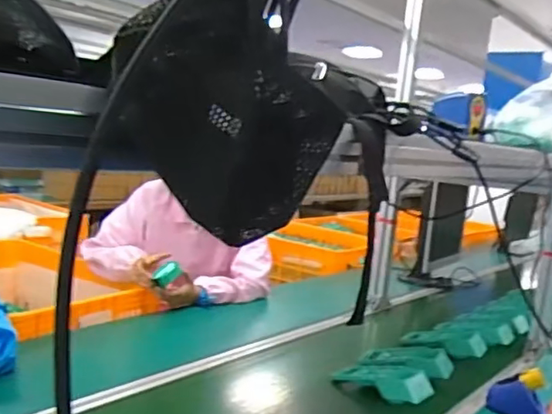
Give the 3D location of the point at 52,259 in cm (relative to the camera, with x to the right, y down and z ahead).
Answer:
(-75.0, 17.6, 196.2)

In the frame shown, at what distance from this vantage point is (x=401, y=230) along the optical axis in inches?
84.58

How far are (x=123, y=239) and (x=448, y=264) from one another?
1177 mm

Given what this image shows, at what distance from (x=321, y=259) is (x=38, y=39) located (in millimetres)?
1821

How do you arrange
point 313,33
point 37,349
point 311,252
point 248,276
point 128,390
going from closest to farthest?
point 128,390
point 37,349
point 313,33
point 248,276
point 311,252

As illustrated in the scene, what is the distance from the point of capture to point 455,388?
127.1cm

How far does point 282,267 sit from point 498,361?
111.8 cm

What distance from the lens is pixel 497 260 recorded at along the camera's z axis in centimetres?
278.5

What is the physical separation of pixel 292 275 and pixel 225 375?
56.1 cm

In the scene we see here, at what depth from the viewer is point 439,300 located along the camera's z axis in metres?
2.027

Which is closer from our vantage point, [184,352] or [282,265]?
[184,352]

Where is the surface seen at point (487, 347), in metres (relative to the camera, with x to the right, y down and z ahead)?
(0.493, 0.327, 1.358)

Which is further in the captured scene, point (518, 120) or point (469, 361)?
point (518, 120)

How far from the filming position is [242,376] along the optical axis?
2.608 m

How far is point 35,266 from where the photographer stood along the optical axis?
1843 millimetres

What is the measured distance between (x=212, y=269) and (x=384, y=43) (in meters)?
0.777

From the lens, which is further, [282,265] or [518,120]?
[282,265]

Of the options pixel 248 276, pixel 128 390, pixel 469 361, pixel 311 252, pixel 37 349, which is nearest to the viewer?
pixel 128 390

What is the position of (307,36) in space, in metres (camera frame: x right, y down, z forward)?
(0.078, -0.415, 1.464)

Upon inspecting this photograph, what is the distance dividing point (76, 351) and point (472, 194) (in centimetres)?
138.4

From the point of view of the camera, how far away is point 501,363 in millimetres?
1383

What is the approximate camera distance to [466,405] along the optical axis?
1112 millimetres

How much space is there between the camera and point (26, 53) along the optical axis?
19.83 inches
